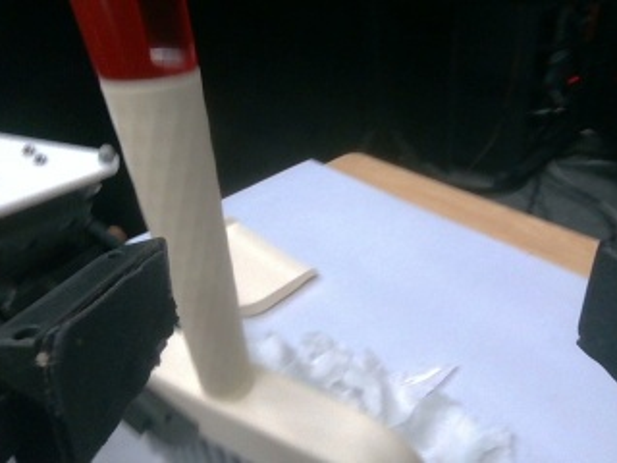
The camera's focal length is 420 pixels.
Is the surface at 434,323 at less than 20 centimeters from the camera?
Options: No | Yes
No
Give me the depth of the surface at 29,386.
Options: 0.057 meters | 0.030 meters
0.057 meters
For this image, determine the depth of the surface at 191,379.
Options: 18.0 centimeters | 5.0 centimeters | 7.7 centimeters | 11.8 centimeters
18.0 centimeters
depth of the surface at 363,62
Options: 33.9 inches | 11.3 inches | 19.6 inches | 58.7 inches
58.7 inches
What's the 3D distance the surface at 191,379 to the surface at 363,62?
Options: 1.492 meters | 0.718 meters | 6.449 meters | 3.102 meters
1.492 meters
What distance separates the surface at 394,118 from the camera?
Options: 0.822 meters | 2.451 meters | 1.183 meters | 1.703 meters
1.703 meters
